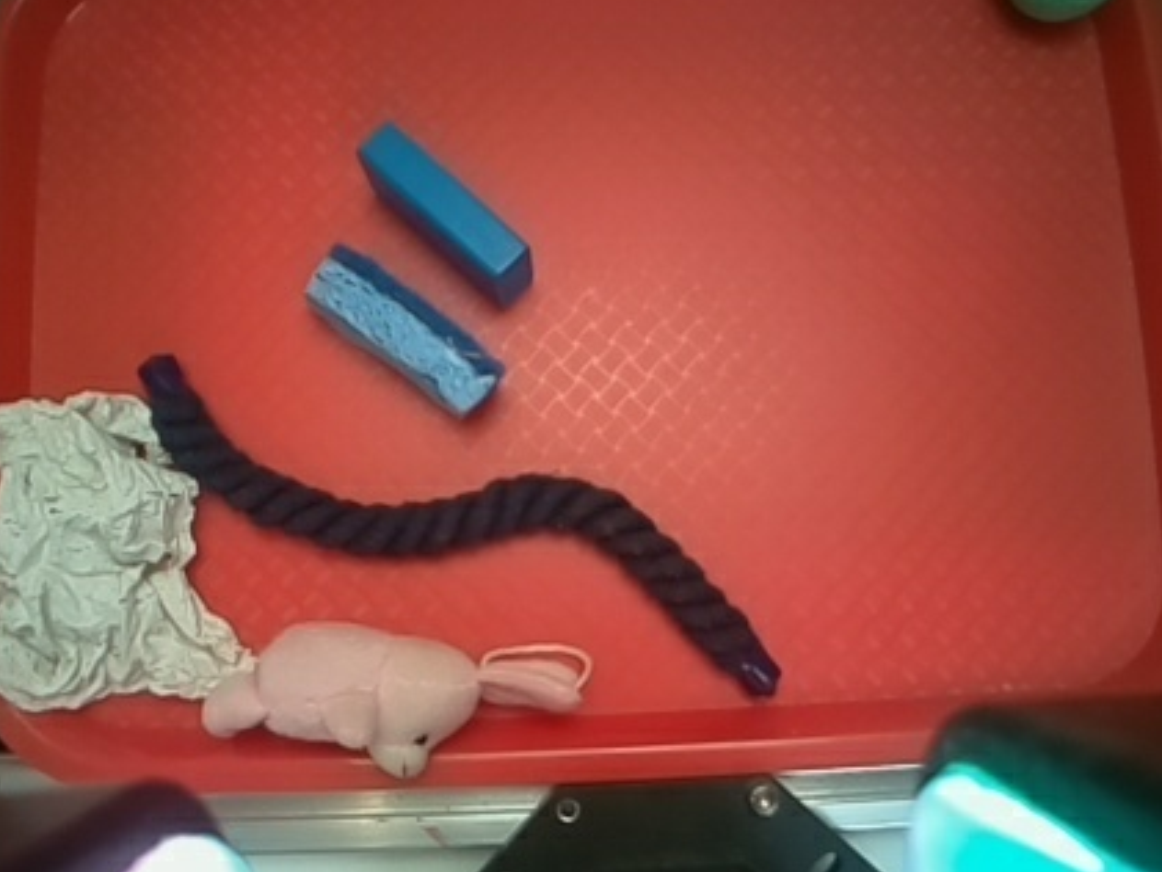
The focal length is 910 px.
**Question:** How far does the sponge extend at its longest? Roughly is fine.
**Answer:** roughly 7 cm

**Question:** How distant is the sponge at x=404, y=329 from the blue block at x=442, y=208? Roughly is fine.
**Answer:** roughly 4 cm

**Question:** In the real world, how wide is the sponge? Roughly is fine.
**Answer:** roughly 2 cm

